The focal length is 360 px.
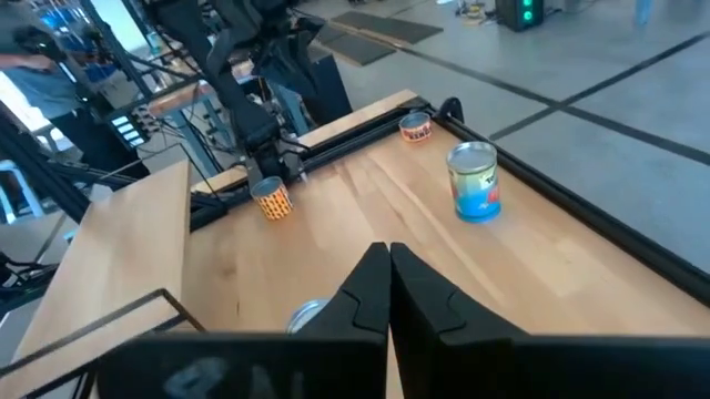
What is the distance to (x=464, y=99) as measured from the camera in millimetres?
2668

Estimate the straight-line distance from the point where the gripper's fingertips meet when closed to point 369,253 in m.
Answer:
0.02

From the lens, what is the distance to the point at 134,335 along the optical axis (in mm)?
358

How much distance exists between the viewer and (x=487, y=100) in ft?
8.35

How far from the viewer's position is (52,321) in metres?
0.41

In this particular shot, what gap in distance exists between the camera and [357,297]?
0.07m

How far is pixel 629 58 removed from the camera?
2.38 meters

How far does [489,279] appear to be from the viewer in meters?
0.45

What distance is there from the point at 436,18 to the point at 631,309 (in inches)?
185.16

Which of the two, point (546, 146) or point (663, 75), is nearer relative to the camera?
point (546, 146)

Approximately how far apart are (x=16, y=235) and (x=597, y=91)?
4.85 meters

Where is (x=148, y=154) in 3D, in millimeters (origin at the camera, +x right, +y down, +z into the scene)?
(-1657, -325, 2848)

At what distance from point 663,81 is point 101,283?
2.76 metres

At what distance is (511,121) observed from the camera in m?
2.24

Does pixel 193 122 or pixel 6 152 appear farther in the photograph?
pixel 193 122

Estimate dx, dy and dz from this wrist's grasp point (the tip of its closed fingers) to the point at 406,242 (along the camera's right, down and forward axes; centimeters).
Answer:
(6.5, 5.2, 43.3)

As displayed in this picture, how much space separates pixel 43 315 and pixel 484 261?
552 millimetres

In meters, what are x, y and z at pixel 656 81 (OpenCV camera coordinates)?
(1.758, -0.667, 2.086)

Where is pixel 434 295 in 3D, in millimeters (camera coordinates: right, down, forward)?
(15, 20, 71)

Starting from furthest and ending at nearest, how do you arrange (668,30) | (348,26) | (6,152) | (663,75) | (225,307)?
1. (348,26)
2. (668,30)
3. (663,75)
4. (6,152)
5. (225,307)

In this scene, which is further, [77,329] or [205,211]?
[205,211]

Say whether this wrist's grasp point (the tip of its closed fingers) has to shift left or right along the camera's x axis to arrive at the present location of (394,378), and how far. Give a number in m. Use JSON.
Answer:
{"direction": "right", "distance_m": 0.031}

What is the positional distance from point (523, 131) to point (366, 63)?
2.35 meters

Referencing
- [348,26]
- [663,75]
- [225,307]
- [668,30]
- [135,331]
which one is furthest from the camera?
[348,26]

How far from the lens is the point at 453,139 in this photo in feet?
2.35

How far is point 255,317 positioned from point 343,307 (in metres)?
0.51

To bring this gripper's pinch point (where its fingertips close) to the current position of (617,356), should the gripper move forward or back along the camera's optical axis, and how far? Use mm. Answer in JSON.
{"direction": "back", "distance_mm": 75}
